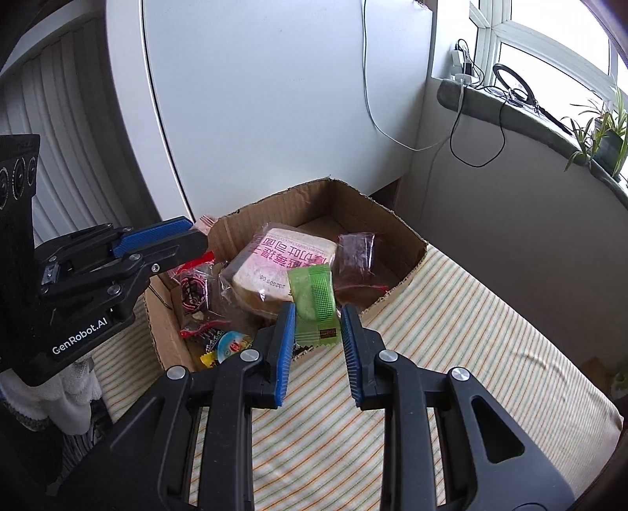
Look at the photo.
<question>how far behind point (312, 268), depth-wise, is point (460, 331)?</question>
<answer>8.8 cm</answer>
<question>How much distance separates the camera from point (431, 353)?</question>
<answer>20.8 cm</answer>
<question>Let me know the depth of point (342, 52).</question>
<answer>29.4 cm</answer>
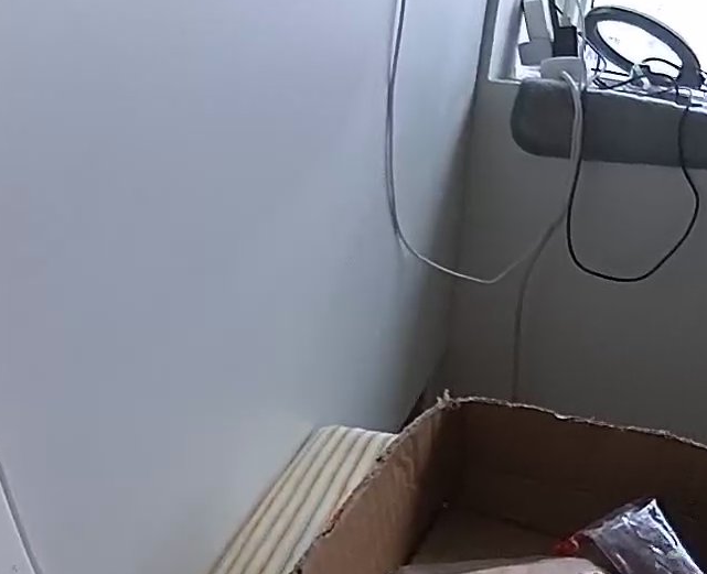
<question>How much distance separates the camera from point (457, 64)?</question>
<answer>61.0 cm</answer>
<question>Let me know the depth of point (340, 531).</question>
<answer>22.5 cm</answer>
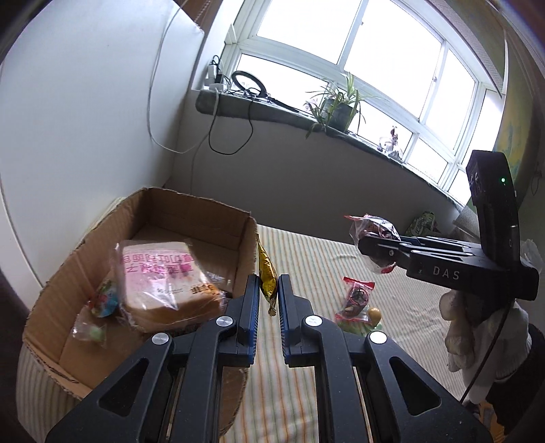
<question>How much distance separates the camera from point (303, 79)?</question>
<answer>115.0 cm</answer>
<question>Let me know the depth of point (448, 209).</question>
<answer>89.3 cm</answer>
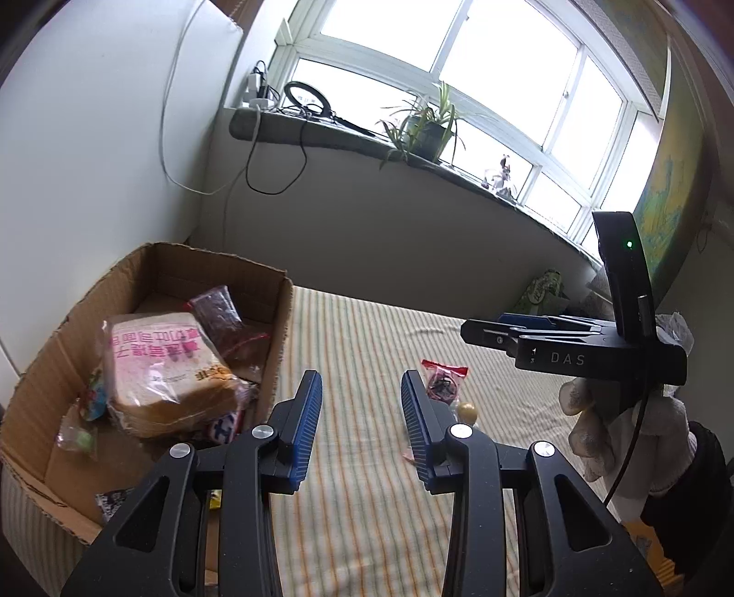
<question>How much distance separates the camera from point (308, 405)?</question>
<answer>9.6 cm</answer>
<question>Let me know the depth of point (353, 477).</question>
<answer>18.9 cm</answer>
